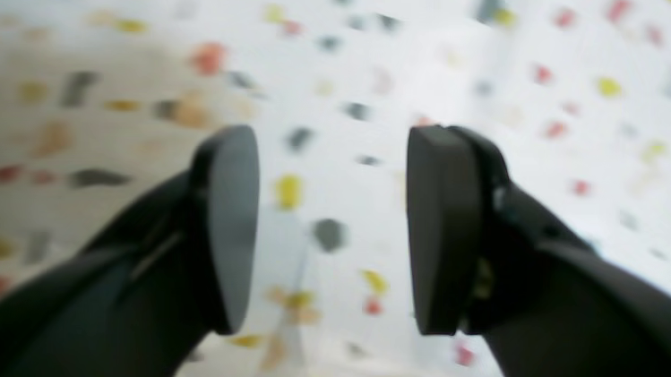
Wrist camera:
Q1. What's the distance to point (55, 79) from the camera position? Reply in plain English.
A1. Point (55, 79) lies at roughly 183 millimetres from the camera.

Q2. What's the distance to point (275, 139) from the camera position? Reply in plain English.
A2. Point (275, 139) lies at roughly 191 millimetres from the camera.

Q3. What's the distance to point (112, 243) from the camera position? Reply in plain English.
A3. Point (112, 243) lies at roughly 79 millimetres from the camera.

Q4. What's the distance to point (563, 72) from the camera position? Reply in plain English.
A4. Point (563, 72) lies at roughly 199 millimetres from the camera.

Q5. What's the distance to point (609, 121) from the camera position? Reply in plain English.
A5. Point (609, 121) lies at roughly 200 millimetres from the camera.

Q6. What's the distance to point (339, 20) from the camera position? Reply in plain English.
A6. Point (339, 20) lies at roughly 194 millimetres from the camera.

